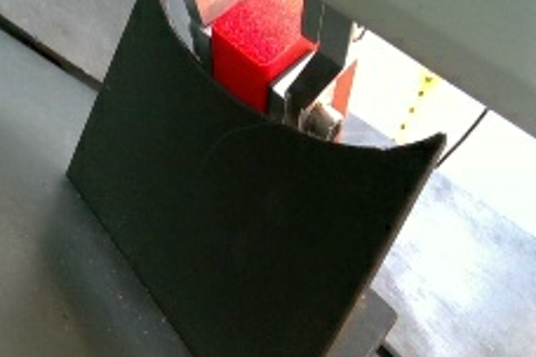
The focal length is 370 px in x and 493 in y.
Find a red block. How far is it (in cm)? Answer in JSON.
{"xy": [259, 38], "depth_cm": 11.7}
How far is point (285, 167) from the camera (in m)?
0.105
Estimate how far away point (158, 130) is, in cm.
13.2
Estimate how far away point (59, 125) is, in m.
0.202
